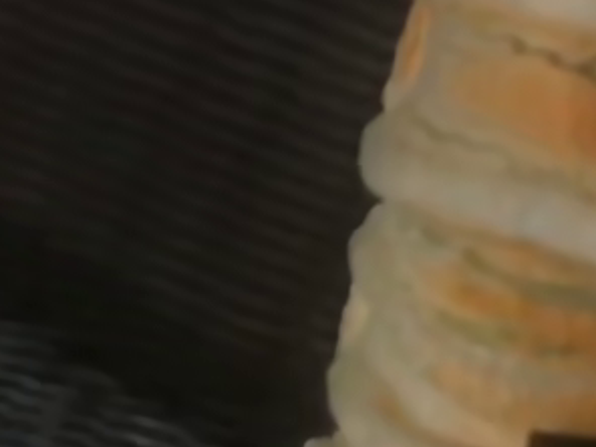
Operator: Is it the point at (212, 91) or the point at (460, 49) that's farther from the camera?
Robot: The point at (212, 91)
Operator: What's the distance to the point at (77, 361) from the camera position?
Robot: 31.3 cm
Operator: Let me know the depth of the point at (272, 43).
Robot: 29.5 cm
